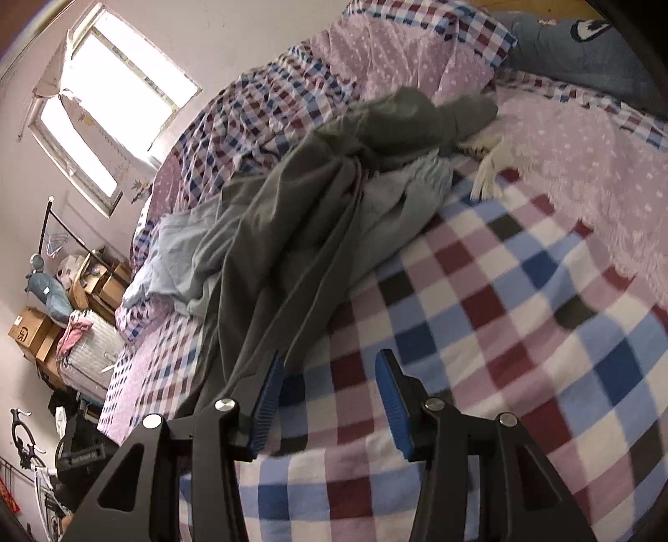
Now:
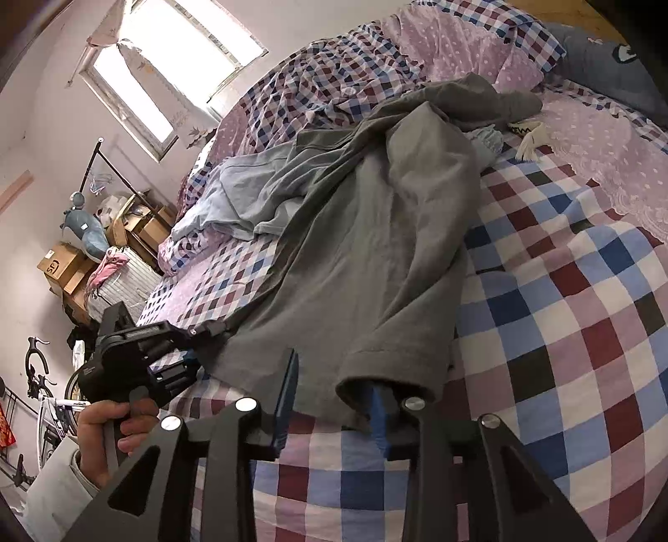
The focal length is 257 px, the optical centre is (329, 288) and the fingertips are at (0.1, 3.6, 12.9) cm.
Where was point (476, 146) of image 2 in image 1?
[414, 191]
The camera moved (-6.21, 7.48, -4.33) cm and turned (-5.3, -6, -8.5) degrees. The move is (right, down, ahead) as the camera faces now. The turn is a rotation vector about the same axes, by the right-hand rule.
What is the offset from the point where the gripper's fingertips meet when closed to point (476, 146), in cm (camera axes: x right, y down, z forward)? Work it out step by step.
Match in image 1: (414, 191)
Lens distortion: too large to triangulate
Estimated depth ~ 21.6 cm
Right of the camera ~ 16.2 cm
Down from the camera ~ -15.7 cm
From the fingertips = (right, down, depth) - fingertips = (16.2, -15.7, 21.6) - (0.1, 3.6, 12.9) = (16.1, -19.3, 8.7) cm
Between the fingers? no
